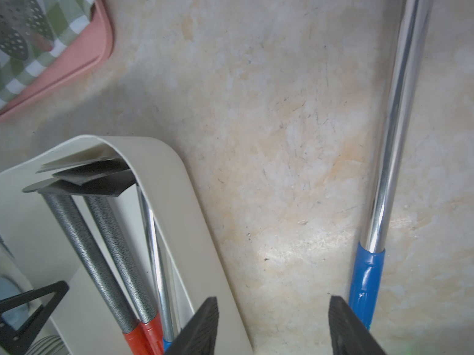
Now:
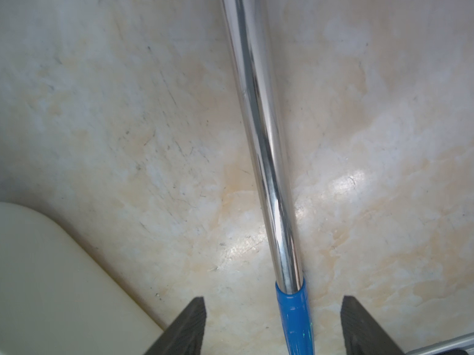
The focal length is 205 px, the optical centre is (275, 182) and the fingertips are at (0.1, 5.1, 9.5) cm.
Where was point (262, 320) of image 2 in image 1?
[327, 284]
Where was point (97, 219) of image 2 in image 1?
[233, 159]
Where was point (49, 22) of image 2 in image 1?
[268, 22]
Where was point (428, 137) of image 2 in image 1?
out of view
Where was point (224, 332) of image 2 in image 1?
[288, 287]
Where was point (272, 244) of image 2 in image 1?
[370, 205]
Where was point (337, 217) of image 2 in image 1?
[425, 201]
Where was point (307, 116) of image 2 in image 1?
[424, 112]
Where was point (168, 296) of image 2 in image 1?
[256, 238]
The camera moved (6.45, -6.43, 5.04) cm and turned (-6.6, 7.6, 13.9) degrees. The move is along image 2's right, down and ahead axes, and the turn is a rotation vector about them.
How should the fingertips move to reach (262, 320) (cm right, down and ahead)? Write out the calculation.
Same point in image 1: (327, 284)
Lens distortion: small
Corrected for the turn = (327, 284) rotated by (6.6, -7.6, -13.9) degrees = (316, 243)
Disparity in y = 243 - 320 = -77 px
Pixels from centre = 243 - 182 = 61 px
Depth = (focal length * move down - pixels from centre * move ahead) / disparity = (205 * (-6.43) - 61 * 5.04) / (-77) = (-1318.15 - 307.44) / (-77) = -1625.59 / (-77) = 21.1 cm
Right of the camera ~ -1.3 cm
Down from the camera ~ 13.1 cm
Offset = (right, down, depth) - fingertips = (-1.3, 13.1, 21.1) - (0.1, 5.1, 9.5) = (-1.4, 8.0, 11.6) cm
Between the fingers? no
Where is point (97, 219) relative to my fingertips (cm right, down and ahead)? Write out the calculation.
Same point in image 1: (233, 159)
Lens distortion: small
Corrected for the turn = (233, 159) rotated by (6.6, -7.6, -13.9) degrees = (195, 148)
Disparity in x = 195 - 97 = 98 px
Pixels from centre = 195 - 275 = -80 px
Depth = (focal length * move right - pixels from centre * move ahead) / disparity = (205 * 6.45 - (-80) * 5.04) / 98 = (1322.25 - (-403.2)) / 98 = 1725.45 / 98 = 17.6 cm
Right of the camera ~ -15.3 cm
Down from the camera ~ 2.9 cm
Offset = (right, down, depth) - fingertips = (-15.3, 2.9, 17.6) - (0.1, 5.1, 9.5) = (-15.4, -2.2, 8.1) cm
Between the fingers? no
